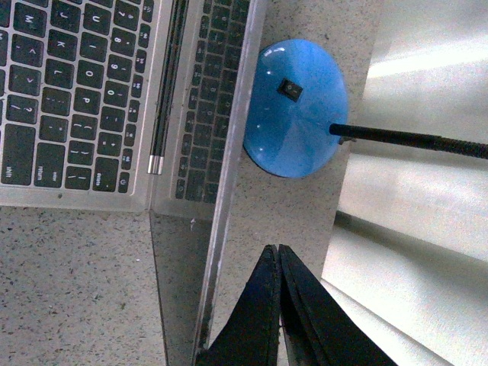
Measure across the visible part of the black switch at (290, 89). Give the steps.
True size ~ 2.0 cm
Opposite edges: (281, 84), (300, 95)
Size in the image = sqrt((300 - 281)**2 + (95 - 84)**2) = 22 px
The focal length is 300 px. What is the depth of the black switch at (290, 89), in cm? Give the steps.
Distance = focal length * true size / size in the image = 300 * 2.0 / 22 = 27.3 cm
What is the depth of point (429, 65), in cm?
30.3
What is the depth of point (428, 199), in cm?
28.8
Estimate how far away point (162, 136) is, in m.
0.250
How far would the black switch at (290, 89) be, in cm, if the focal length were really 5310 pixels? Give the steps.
Distance = focal length * true size / size in the image = 5310 * 2.0 / 22 = 482.7 cm
